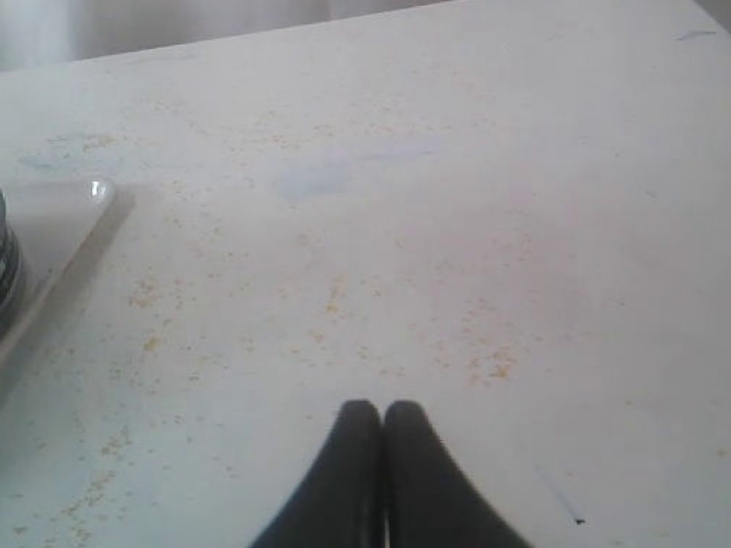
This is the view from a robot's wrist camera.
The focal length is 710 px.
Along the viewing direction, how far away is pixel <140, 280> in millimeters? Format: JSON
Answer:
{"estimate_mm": 408}
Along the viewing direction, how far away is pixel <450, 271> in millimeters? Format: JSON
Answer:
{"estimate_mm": 374}
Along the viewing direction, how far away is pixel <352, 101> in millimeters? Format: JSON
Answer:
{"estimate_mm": 540}
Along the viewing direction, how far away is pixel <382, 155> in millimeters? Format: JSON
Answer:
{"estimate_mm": 475}
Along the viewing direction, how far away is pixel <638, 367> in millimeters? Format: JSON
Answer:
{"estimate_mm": 309}
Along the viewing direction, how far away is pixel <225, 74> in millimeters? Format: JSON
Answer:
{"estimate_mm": 616}
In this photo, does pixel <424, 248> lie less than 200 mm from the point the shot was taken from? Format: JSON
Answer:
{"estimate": false}
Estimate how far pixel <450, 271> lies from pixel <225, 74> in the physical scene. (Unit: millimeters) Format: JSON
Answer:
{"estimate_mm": 340}
